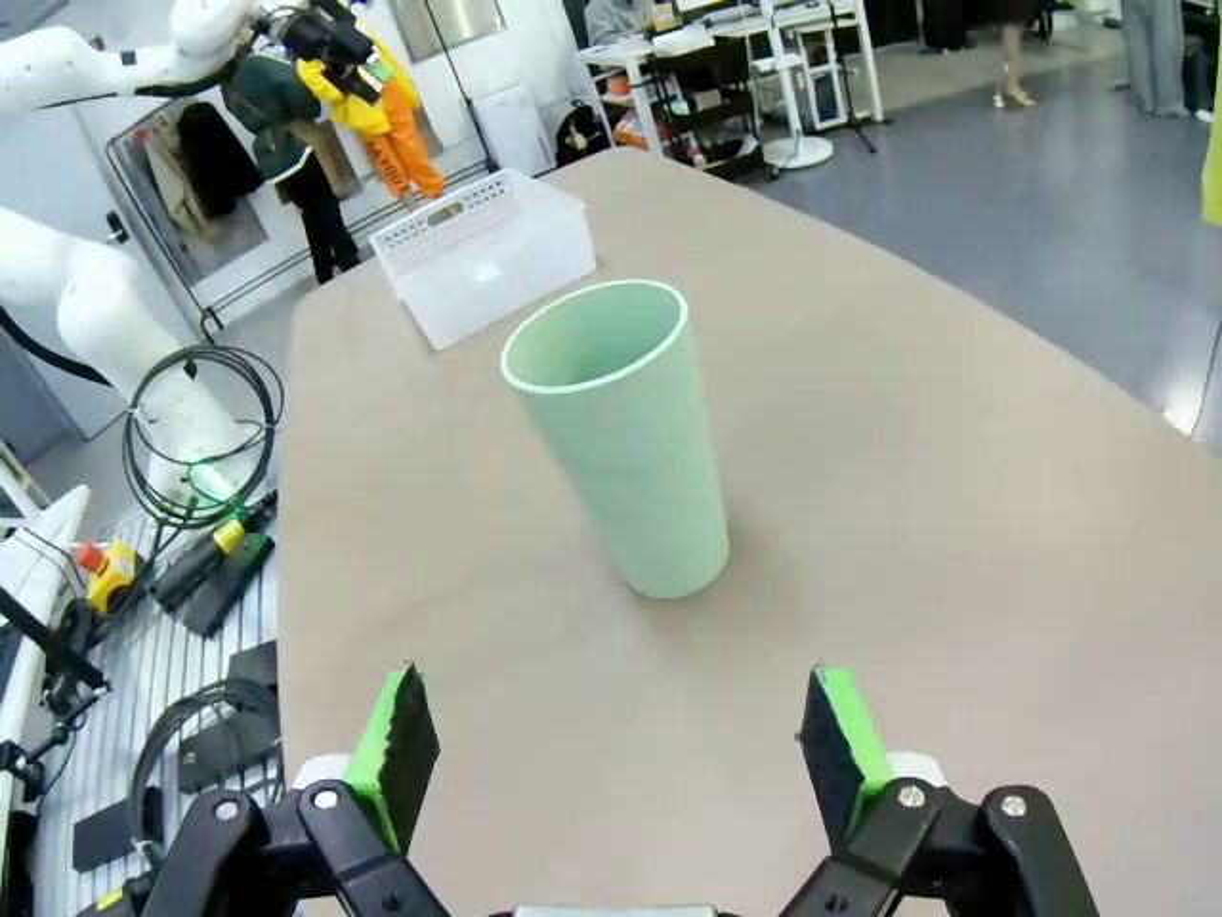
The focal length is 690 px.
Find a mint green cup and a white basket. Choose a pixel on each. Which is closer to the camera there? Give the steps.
Mint green cup: at (652, 440), depth ≈ 29.7 cm
White basket: at (510, 266), depth ≈ 65.1 cm
Depths: 29.7 < 65.1
Answer: mint green cup
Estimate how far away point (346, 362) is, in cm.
74.9
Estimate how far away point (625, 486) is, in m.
0.32
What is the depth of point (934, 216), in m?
2.29
